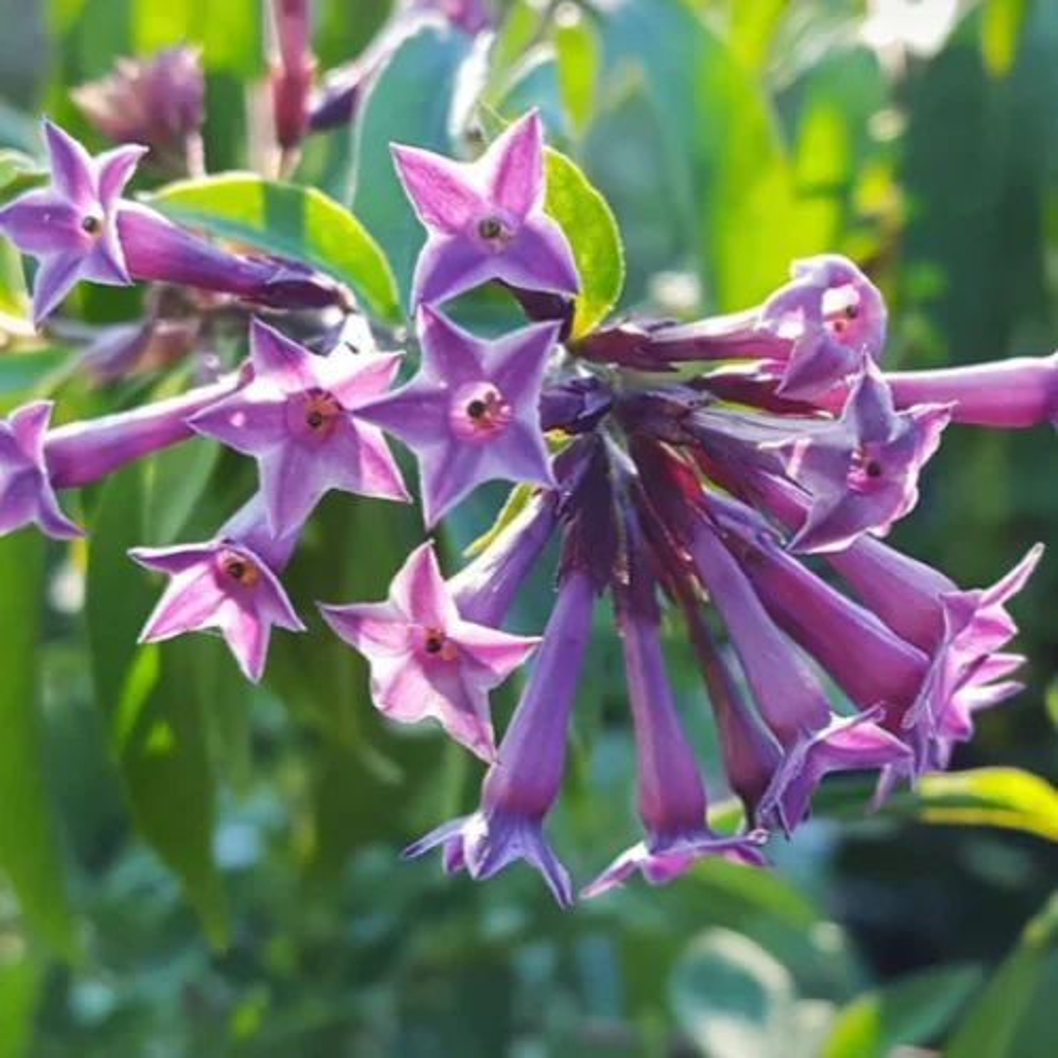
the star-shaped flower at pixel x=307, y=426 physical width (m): 0.014
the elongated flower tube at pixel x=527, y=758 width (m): 0.004
